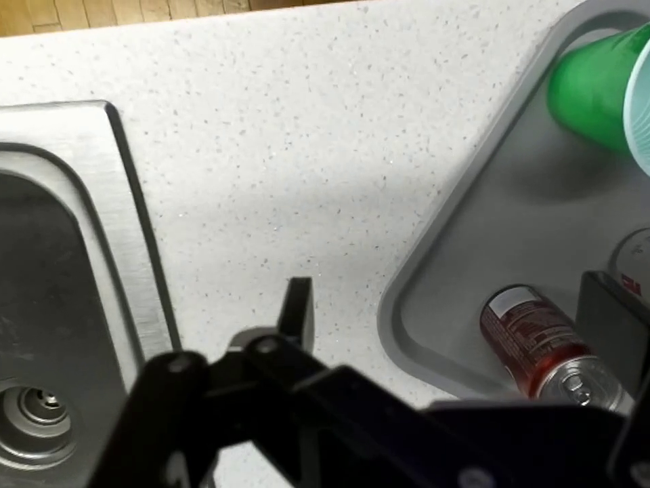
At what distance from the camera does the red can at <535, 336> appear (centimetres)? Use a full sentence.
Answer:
Looking through the camera, the red can at <535, 336> is about 31.0 cm away.
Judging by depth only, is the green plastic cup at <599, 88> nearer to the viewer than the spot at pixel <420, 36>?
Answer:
yes
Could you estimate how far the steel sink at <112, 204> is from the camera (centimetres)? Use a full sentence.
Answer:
Along the camera's viewing axis, the steel sink at <112, 204> is 34.7 cm out.
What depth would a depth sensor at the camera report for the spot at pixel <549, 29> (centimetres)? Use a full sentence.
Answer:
The camera sees the spot at pixel <549, 29> at a depth of 32.3 cm.
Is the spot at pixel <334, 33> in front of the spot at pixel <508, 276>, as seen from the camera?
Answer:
yes
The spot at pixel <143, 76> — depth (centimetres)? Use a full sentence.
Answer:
From where the picture was taken, the spot at pixel <143, 76> is about 32.8 cm away.
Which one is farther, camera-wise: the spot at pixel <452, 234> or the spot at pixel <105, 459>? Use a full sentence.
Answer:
Of the pair the spot at pixel <452, 234> and the spot at pixel <105, 459>, the one farther out is the spot at pixel <452, 234>.
